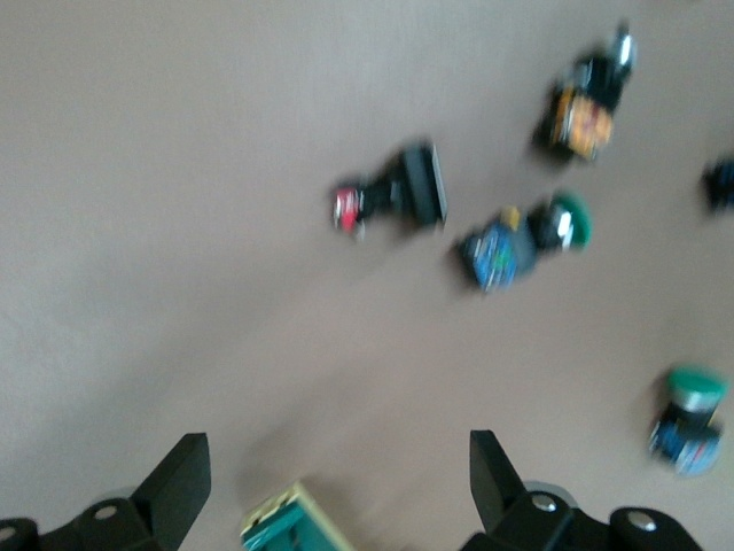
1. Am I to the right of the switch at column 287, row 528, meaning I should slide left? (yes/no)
Yes.
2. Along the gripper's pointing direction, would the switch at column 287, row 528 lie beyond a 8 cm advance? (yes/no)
Yes.
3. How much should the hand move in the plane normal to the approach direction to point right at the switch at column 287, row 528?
Left by 4.2 cm, down by 11.8 cm.
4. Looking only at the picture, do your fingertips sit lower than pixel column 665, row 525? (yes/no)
No.
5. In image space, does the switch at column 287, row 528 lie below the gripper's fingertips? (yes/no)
Yes.
